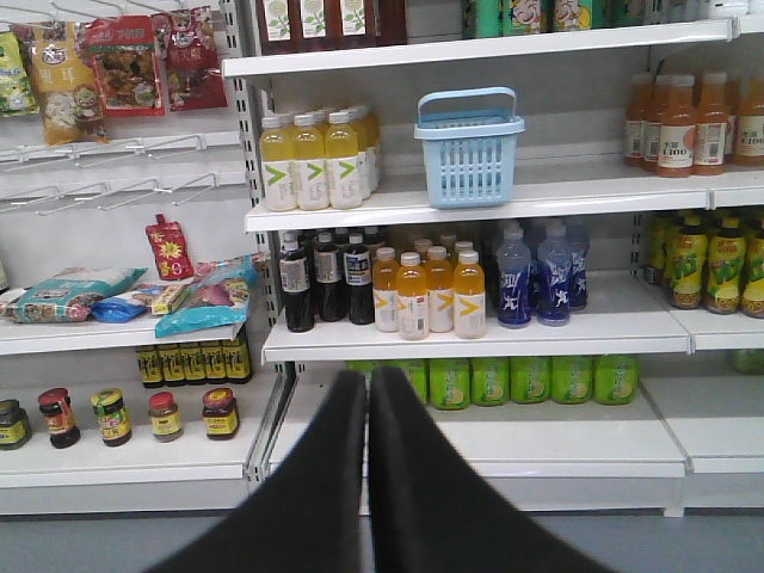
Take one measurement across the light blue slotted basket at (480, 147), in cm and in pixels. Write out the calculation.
True size ≈ 16.5 cm
Endpoints: (423, 152), (516, 145)
Size in the image = √((516 - 423)² + (152 - 145)²) = 93 px
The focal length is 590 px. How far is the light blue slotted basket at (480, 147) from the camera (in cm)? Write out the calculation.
Depth = focal length · true size / size in the image = 590 · 16.5 / 93 = 104.7 cm
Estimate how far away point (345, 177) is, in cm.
113.6
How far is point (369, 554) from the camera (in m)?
1.23
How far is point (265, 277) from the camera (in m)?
1.54
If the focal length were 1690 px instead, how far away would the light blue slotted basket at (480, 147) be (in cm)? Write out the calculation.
Depth = focal length · true size / size in the image = 1690 · 16.5 / 93 = 299.8 cm
